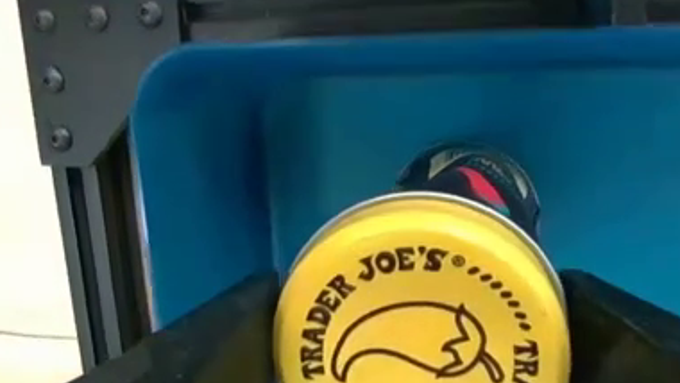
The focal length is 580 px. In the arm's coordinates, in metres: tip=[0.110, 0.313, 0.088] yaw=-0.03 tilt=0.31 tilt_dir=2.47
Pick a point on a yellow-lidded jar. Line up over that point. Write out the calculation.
Yellow-lidded jar: pixel (419, 340)
Going straight down, the gripper lands at: (424, 299)
Gap right in the picture ≈ 0.002 m
Gap up in the picture ≈ 0.001 m
Picture right, in the arm's axes = (cos(yaw), sin(yaw)) = (cos(-0.03), sin(-0.03)) = (1.000, -0.030)
Picture up, in the arm's axes = (-sin(yaw), cos(yaw)) = (0.030, 1.000)
Move = gap right × picture right + gap up × picture up = 0.002 × (1.000, -0.030) + 0.001 × (0.030, 1.000) = (0.002, 0.001) m
Goal = tip + move = (0.110, 0.313) + (0.002, 0.001) = (0.112, 0.314) m
Distance to move = √(0.002² + 0.001²) = 0.002 m
Already lined up (within 0.02 m)? 0.002 < 0.02, so yes
